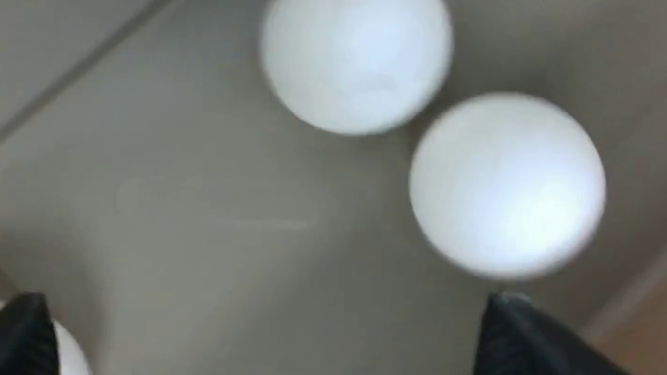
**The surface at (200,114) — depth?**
18.8 centimeters

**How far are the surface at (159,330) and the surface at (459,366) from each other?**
6.8 centimeters

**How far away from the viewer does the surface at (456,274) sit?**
19.7 centimeters

